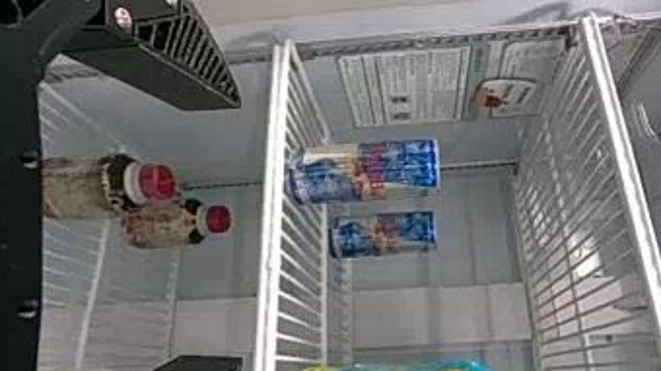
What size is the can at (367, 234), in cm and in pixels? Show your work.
Real span ≈ 12.7 cm
Endpoints: (329, 237), (434, 231)
Span in the image = √((434 − 329)² + (237 − 231)²) = 105 px
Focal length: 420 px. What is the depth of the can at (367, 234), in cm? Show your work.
Depth = focal length × real span ÷ span in the image = 420 × 12.7 ÷ 105 = 50.8 cm
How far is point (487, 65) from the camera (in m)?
0.464
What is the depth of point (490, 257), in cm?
67.4
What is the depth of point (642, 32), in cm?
42.5
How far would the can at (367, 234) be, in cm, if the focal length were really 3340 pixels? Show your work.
Depth = focal length × real span ÷ span in the image = 3340 × 12.7 ÷ 105 = 404.0 cm
